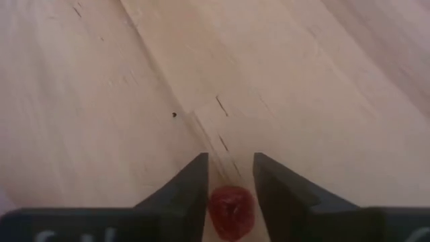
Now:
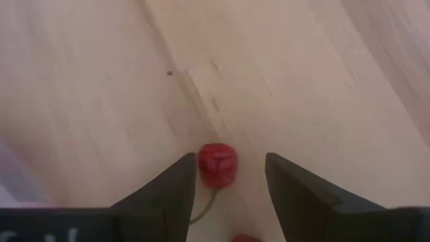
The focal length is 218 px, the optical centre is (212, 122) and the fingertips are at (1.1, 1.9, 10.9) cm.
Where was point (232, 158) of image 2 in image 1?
[247, 203]
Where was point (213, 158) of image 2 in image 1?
[226, 204]
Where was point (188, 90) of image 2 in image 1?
[194, 130]
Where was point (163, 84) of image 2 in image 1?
[169, 126]
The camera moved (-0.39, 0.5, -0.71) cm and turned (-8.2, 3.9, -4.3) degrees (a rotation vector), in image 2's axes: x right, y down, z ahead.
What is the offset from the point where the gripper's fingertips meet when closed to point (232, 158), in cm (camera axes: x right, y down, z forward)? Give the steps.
Same point in image 1: (247, 203)
Lens distortion: small
Without the rotation = (247, 203) rotated by (8.2, -3.9, 4.3) degrees = (226, 170)
Parallax in y = 170 − 158 = 12 px
Pixels from centre = 170 − 122 = 48 px
Depth = (focal length × move down − pixels from centre × move ahead) / parallax = (218 × 0.5 − 48 × (-0.71)) / 12 = (109 − (-34.08)) / 12 = 143.08 / 12 = 11.9 cm
Right of the camera = (x − centre x) × depth / focal length = (232 − 212) × 11.9 / 218 = 1.1 cm
Down from the camera = (y − centre y) × depth / focal length = (158 − 122) × 11.9 / 218 = 2.0 cm
Offset = (right, down, depth) − fingertips = (1.1, 2.0, 11.9) − (1.1, 1.9, 10.9) = (0.0, 0.1, 1.0) cm
Between the fingers? maybe
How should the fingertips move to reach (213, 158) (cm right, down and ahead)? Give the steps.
Same point in image 1: (226, 204)
Lens distortion: small
Without the rotation = (226, 204) rotated by (8.2, -3.9, 4.3) degrees = (206, 170)
Parallax in y = 170 − 158 = 12 px
Pixels from centre = 170 − 122 = 48 px
Depth = (focal length × move down − pixels from centre × move ahead) / parallax = (218 × 0.5 − 48 × (-0.71)) / 12 = (109 − (-34.08)) / 12 = 143.08 / 12 = 11.9 cm
Right of the camera = (x − centre x) × depth / focal length = (213 − 212) × 11.9 / 218 = 0.1 cm
Down from the camera = (y − centre y) × depth / focal length = (158 − 122) × 11.9 / 218 = 2.0 cm
Offset = (right, down, depth) − fingertips = (0.1, 2.0, 11.9) − (1.1, 1.9, 10.9) = (-1.0, 0.1, 1.0) cm
Between the fingers? maybe
